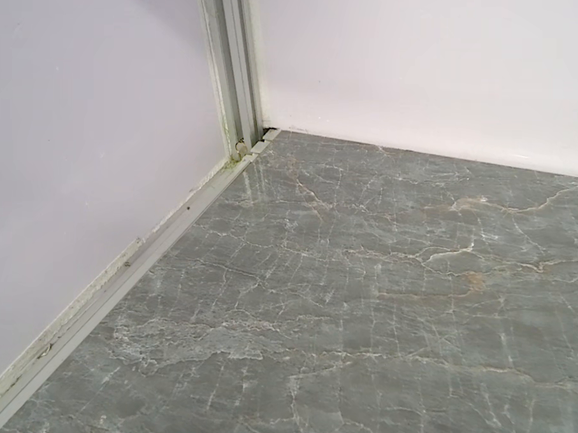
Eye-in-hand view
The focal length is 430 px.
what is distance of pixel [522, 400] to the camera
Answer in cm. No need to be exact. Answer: 21
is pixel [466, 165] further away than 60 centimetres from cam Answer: Nope
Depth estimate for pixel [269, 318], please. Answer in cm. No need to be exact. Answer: 27
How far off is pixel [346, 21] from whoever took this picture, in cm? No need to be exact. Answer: 42
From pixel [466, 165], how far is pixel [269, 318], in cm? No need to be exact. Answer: 24
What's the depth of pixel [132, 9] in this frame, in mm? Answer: 368
